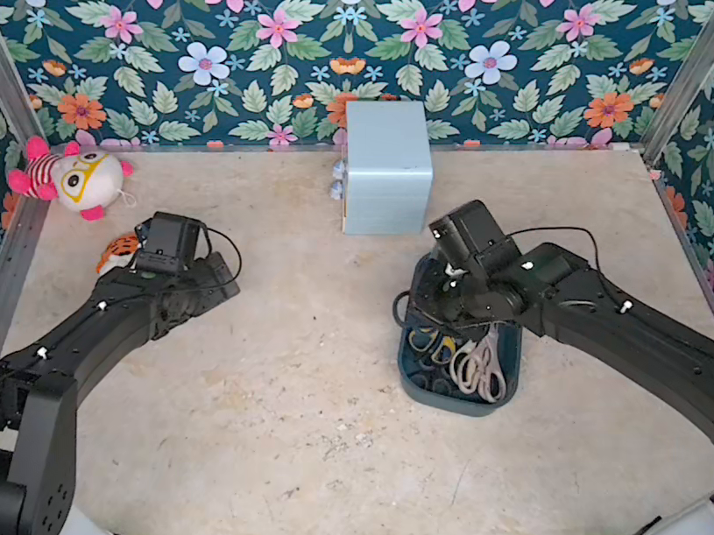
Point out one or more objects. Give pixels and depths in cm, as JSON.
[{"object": "pink white plush toy", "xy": [88, 182], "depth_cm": 108.9}]
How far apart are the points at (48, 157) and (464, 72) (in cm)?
75.5
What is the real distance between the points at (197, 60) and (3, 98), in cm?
35.5
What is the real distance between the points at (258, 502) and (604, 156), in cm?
89.2
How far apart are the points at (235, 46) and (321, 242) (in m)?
0.37
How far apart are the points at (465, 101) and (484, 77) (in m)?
0.06
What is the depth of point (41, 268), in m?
1.06
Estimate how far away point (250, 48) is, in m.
1.11
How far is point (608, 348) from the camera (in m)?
0.66
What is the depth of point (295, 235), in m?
1.11
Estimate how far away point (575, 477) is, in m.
0.85
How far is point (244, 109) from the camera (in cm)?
119.8
